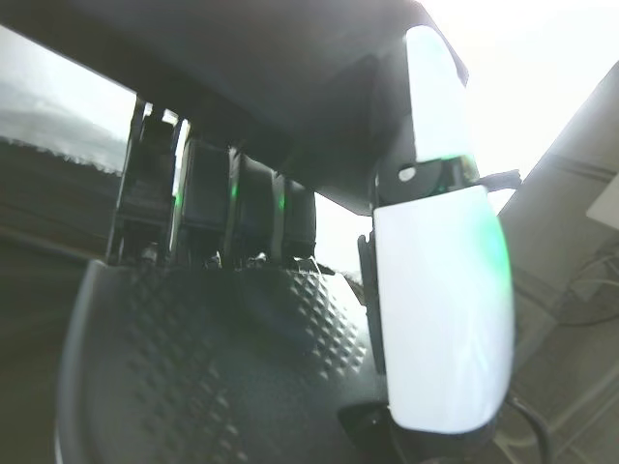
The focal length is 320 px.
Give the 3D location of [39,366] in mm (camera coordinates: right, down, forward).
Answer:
(-398, 159, 442)

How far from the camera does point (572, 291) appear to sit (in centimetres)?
186.3

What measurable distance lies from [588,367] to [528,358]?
308 millimetres

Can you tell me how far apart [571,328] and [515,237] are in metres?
0.64

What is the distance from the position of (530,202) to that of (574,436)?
54.92 inches

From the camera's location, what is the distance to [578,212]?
1884mm

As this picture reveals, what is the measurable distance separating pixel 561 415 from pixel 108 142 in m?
2.39

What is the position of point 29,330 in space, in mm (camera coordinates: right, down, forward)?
(-416, 107, 447)

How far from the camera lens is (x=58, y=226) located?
50.4 centimetres

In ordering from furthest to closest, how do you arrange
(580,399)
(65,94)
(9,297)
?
(580,399), (9,297), (65,94)

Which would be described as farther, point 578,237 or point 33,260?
point 578,237

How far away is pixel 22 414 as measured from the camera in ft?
1.31

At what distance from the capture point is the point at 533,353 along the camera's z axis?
1.97m

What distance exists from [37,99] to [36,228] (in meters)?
0.25

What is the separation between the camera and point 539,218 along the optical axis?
203.7 cm

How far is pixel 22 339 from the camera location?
0.44 metres

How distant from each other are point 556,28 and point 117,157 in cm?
71.8

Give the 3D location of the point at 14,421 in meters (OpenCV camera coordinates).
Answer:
(-0.385, 0.210, 0.387)

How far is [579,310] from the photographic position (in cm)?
181.9

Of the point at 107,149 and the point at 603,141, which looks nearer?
the point at 107,149

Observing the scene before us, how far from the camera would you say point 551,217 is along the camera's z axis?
1.99m

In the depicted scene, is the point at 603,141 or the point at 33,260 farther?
the point at 603,141

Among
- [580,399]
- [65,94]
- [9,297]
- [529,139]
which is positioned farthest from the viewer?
[580,399]
